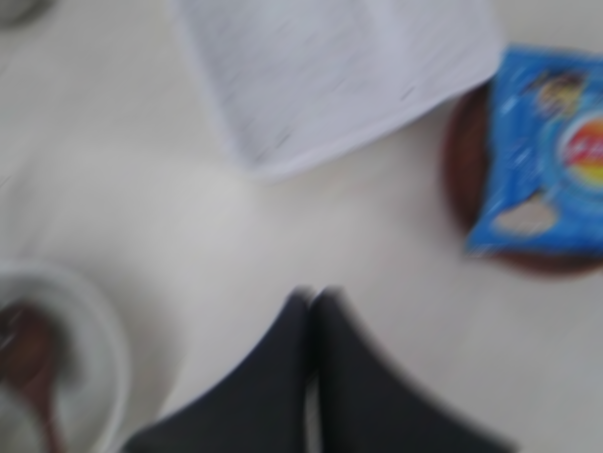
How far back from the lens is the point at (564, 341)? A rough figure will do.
31 cm

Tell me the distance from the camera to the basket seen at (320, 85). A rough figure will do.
32 cm

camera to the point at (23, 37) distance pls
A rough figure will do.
32 cm

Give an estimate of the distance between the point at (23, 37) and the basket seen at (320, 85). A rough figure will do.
20 cm

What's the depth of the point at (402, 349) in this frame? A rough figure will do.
31 cm

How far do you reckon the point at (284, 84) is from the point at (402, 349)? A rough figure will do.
19 cm

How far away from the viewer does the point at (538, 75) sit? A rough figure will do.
29 cm

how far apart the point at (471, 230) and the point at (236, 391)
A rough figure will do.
26 cm

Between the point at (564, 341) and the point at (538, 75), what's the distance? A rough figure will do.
17 cm

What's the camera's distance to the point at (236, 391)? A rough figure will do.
7 cm

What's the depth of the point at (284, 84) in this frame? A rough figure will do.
32 cm

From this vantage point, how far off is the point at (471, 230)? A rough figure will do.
30 cm

